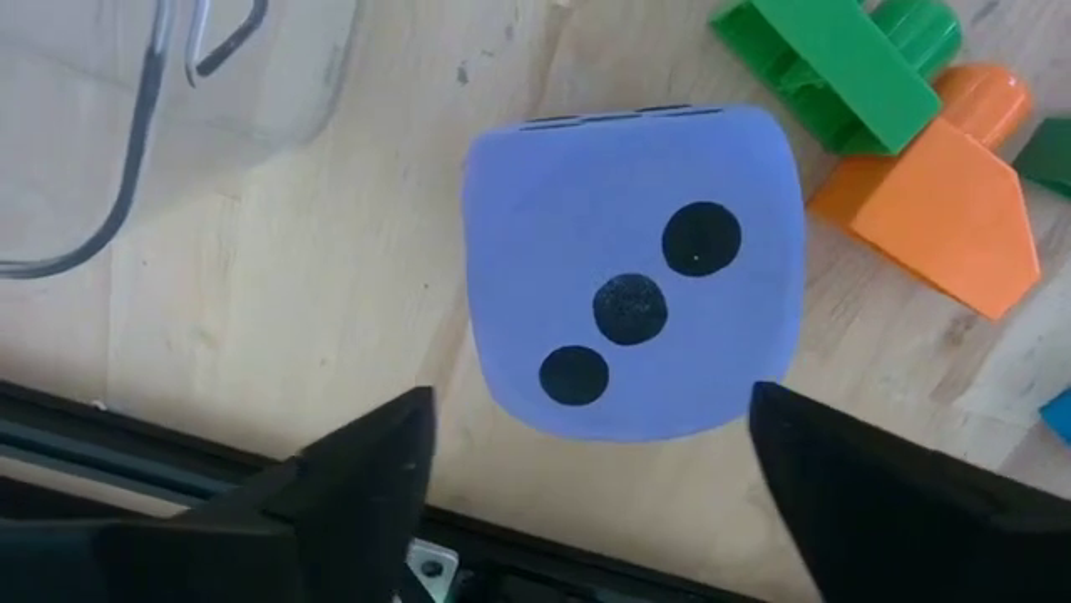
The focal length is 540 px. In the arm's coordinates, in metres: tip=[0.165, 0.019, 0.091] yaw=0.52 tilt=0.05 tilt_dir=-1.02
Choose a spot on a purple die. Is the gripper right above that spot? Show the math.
Purple die: pixel (633, 267)
Spot straight below the gripper: (583, 356)
Offset right in the picture: about 0.011 m
Offset up in the picture: about 0.023 m
Picture right, in the arm's axes = (cos(yaw), sin(yaw)) = (cos(0.52), sin(0.52)) = (0.868, 0.497)
Picture up, in the arm's axes = (-sin(yaw), cos(yaw)) = (-0.497, 0.868)
Move = offset right * picture right + offset up * picture up = 0.011 * (0.868, 0.497) + 0.023 * (-0.497, 0.868) = (-0.002, 0.025) m
New position = tip + move = (0.165, 0.019) + (-0.002, 0.025) = (0.163, 0.044) m
Length of the move = sqrt((-0.002)^2 + 0.025^2) = 0.025 m
Lined up (within 0.02 m)? 0.025 >= 0.02, so no
